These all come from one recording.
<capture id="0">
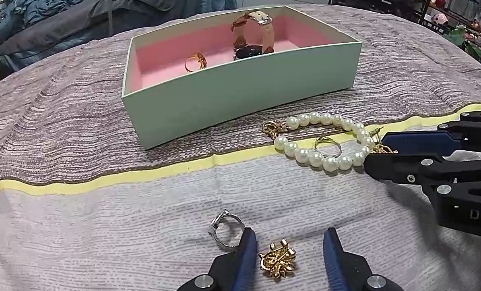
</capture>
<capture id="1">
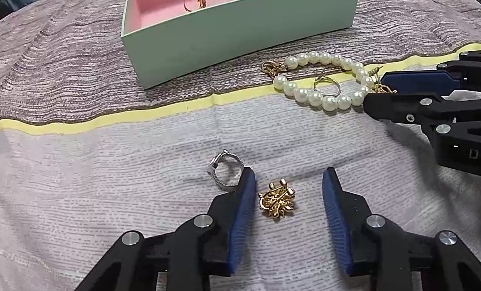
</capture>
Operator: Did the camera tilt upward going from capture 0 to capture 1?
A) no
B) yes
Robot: A
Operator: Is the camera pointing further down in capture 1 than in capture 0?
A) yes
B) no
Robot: A
